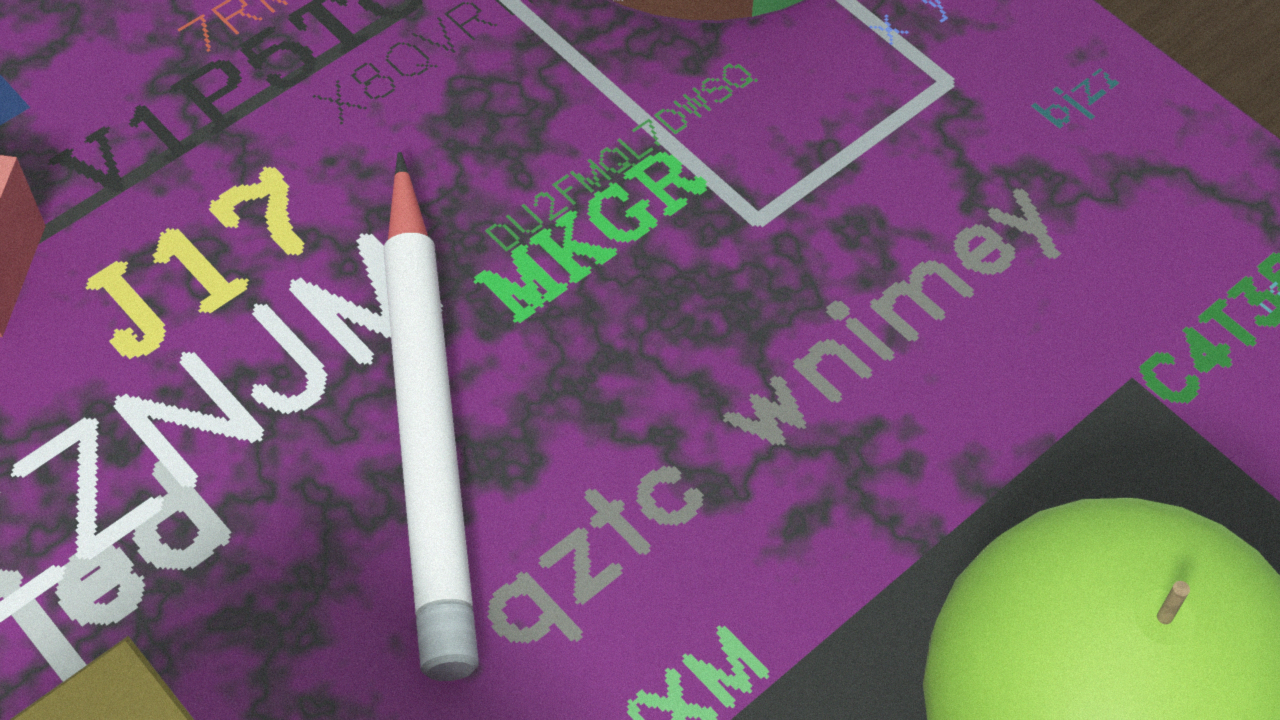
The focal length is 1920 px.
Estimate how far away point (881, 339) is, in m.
0.391
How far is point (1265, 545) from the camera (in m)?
0.367
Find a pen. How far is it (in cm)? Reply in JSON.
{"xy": [428, 443], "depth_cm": 36.5}
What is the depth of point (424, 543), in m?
0.354
